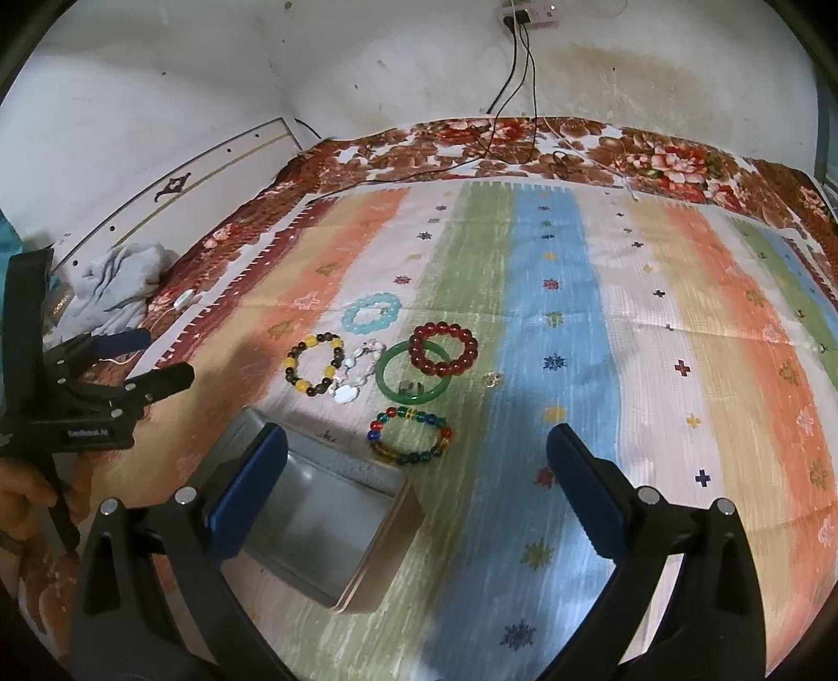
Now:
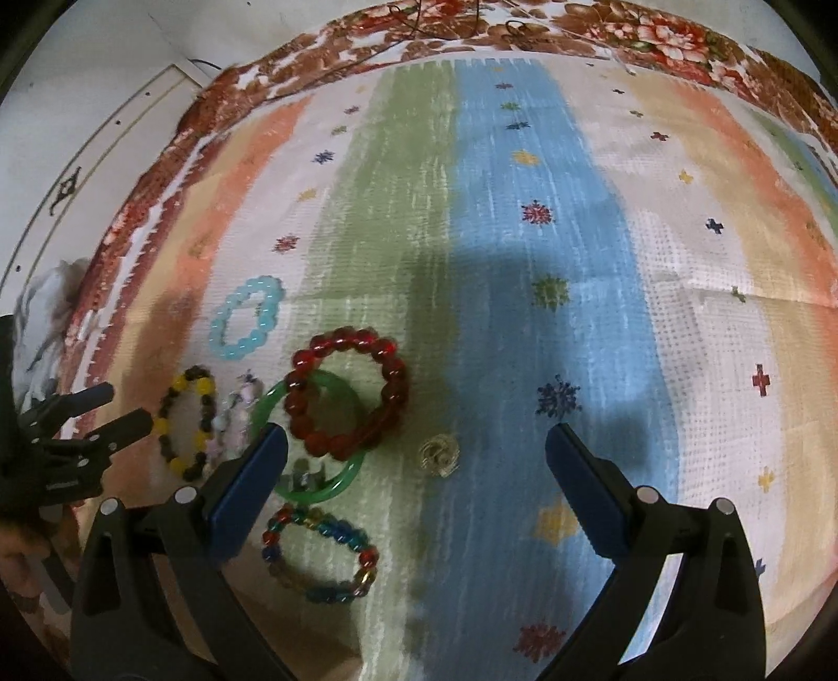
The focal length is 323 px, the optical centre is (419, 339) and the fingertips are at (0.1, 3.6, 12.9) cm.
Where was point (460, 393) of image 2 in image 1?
[504, 356]
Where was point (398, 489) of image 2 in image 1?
[468, 395]
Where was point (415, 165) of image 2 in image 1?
[485, 252]
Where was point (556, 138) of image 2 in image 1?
[570, 245]
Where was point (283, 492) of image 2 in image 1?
[394, 398]
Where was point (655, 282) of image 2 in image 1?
[613, 318]
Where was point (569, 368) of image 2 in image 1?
[561, 350]
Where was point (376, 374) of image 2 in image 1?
[459, 345]
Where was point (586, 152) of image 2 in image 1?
[586, 255]
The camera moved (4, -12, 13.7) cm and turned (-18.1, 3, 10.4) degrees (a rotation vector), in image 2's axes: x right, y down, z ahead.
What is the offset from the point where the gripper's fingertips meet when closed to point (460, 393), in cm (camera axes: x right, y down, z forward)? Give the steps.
In image 1: (504, 356)
Lens distortion: small
Corrected for the turn = (504, 356) rotated by (18.1, -3, -10.4) degrees = (481, 238)
Shift in y = 238 − 393 = -155 px
Pixels from centre = 238 − 339 = -101 px
Depth = (focal length × move down − pixels from centre × move ahead) ÷ shift = (323 × (-12) − (-101) × 13.7) ÷ (-155) = (-3876 − (-1383.7)) ÷ (-155) = -2492.3 ÷ (-155) = 16.1 cm
Right of the camera = (x − centre x) × depth ÷ focal length = (460 − 419) × 16.1 ÷ 323 = 2.0 cm
Down from the camera = (y − centre y) × depth ÷ focal length = (393 − 339) × 16.1 ÷ 323 = 2.7 cm
From the fingertips = (right, down, depth) − fingertips = (2.0, 2.7, 16.1) − (0.1, 3.6, 12.9) = (1.9, -0.9, 3.2) cm
Is that point where the fingertips would close? no
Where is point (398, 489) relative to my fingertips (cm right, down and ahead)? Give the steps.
In image 1: (468, 395)
Lens distortion: small
Corrected for the turn = (468, 395) rotated by (18.1, -3, -10.4) degrees = (451, 284)
Shift in y = 284 − 489 = -205 px
Pixels from centre = 284 − 339 = -55 px
Depth = (focal length × move down − pixels from centre × move ahead) ÷ shift = (323 × (-12) − (-55) × 13.7) ÷ (-205) = (-3876 − (-753.5)) ÷ (-205) = -3122.5 ÷ (-205) = 15.2 cm
Right of the camera ≈ -1.1 cm
Down from the camera ≈ 7.6 cm
From the fingertips = (right, down, depth) − fingertips = (-1.1, 7.6, 15.2) − (0.1, 3.6, 12.9) = (-1.2, 4.0, 2.3) cm
Is that point where the fingertips would close? no
